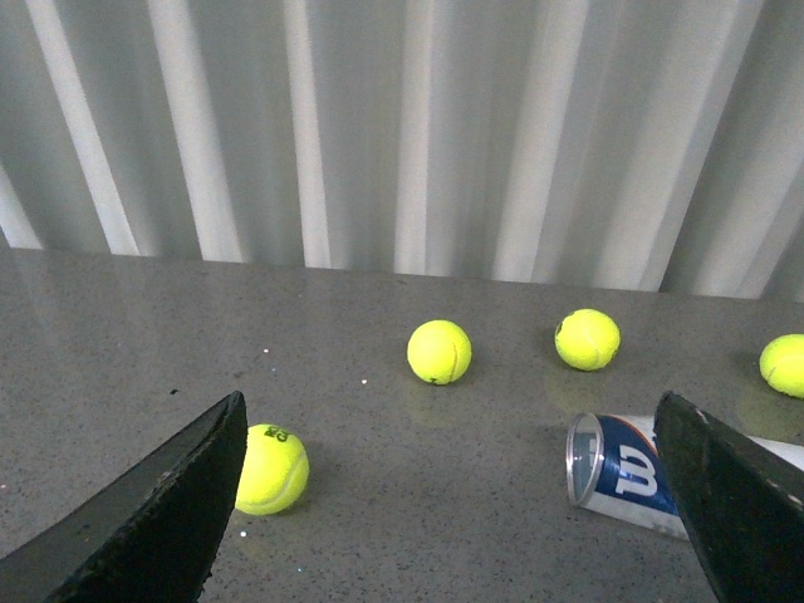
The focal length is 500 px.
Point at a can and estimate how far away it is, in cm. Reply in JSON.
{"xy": [616, 471], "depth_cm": 36.7}
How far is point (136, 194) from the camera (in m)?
0.703
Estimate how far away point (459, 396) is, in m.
0.517
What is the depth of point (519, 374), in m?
0.554
